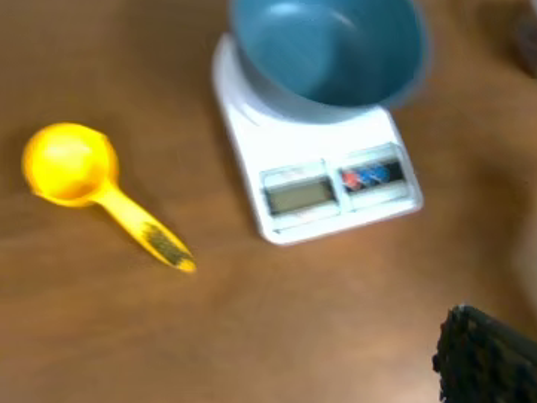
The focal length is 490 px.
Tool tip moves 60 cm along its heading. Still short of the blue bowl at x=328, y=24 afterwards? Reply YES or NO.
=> NO
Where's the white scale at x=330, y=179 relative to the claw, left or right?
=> right
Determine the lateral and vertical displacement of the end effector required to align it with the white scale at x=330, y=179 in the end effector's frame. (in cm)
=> right by 9.5 cm; down by 13.5 cm
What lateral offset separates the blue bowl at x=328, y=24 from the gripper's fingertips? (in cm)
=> right by 10.0 cm
